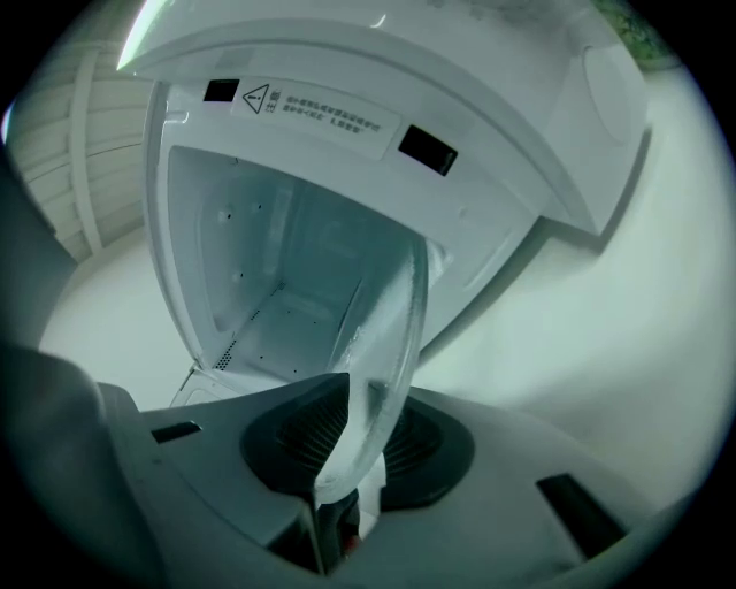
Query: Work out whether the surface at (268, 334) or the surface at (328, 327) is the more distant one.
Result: the surface at (328, 327)
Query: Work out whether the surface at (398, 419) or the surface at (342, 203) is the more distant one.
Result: the surface at (342, 203)
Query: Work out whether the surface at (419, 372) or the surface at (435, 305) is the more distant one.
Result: the surface at (419, 372)
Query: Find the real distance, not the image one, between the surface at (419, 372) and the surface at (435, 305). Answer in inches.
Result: 3.5 inches
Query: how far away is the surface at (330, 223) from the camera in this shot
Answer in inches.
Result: 13.3 inches
